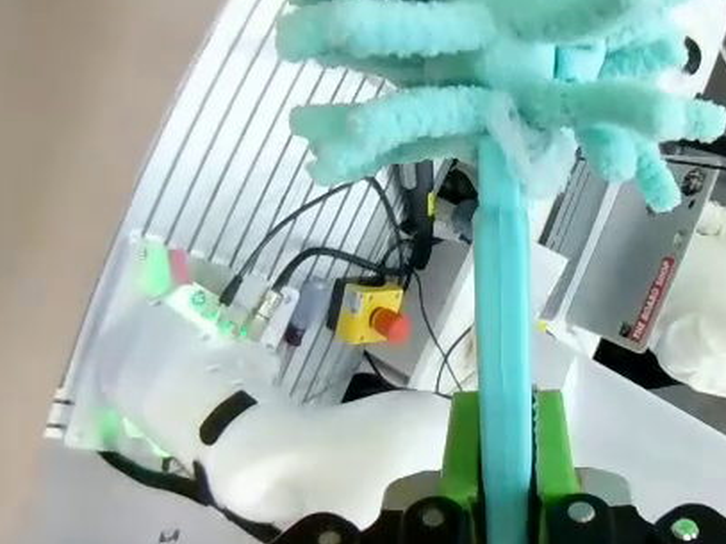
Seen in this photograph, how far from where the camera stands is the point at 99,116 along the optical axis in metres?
0.418

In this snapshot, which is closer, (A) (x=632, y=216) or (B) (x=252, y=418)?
(B) (x=252, y=418)

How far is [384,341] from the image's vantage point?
0.848 meters

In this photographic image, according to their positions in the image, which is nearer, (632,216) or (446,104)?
(446,104)

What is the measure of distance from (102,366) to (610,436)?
54.4 cm

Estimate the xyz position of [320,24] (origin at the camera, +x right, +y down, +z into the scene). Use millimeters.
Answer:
(-8, -42, 104)

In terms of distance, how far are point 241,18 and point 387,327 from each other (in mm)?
417

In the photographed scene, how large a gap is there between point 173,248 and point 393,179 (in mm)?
315

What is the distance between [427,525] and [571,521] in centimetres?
2.4

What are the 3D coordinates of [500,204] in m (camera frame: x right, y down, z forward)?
(0.023, -0.012, 0.108)

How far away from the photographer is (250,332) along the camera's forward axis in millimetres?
675

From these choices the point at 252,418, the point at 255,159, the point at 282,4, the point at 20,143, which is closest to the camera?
the point at 20,143

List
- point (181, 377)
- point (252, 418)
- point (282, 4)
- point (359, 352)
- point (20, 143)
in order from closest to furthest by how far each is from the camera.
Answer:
point (20, 143) < point (252, 418) < point (181, 377) < point (282, 4) < point (359, 352)

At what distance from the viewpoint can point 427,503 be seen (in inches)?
4.11

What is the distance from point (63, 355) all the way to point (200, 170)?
0.260m

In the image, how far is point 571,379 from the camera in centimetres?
67.3

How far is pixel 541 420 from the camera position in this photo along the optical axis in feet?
0.418

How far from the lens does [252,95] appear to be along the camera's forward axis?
65.7 centimetres

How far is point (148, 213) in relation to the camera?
0.625 metres

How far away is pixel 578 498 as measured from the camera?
103 mm

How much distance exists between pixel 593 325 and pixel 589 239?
14.7cm

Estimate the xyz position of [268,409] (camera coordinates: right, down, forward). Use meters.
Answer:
(-0.079, 0.113, 0.523)

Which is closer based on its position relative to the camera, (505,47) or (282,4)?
(505,47)
